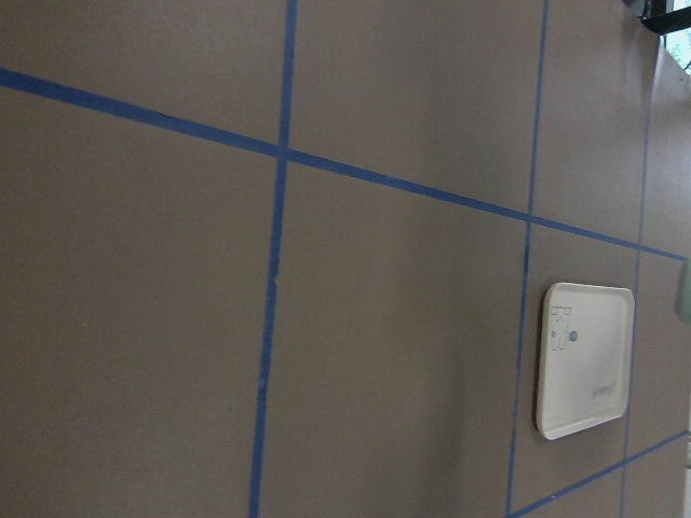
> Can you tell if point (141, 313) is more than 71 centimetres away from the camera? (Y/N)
N.
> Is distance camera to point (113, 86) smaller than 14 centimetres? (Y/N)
N.
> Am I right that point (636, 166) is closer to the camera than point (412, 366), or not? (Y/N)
N.
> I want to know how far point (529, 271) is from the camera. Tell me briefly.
Depth: 70.5 centimetres.
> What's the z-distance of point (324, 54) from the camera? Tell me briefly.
Roughly 43.8 centimetres from the viewpoint.
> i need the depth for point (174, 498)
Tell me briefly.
It's roughly 37.4 centimetres from the lens.
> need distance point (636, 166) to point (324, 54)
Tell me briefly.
They're about 75.8 centimetres apart.
